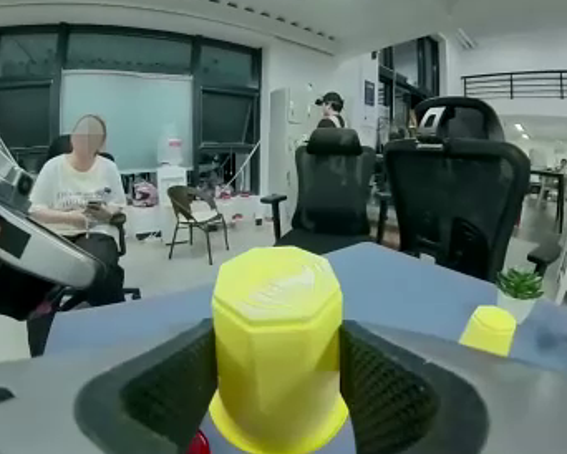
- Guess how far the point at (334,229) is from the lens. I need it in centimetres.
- About 152.5 centimetres
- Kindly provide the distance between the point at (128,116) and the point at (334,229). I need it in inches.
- About 109.6 inches
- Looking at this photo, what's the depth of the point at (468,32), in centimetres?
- About 438.5 centimetres
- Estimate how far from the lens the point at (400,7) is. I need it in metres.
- About 2.198 metres
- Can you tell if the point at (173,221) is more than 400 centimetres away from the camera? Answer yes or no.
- No
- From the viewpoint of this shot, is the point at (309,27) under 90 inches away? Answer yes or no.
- No
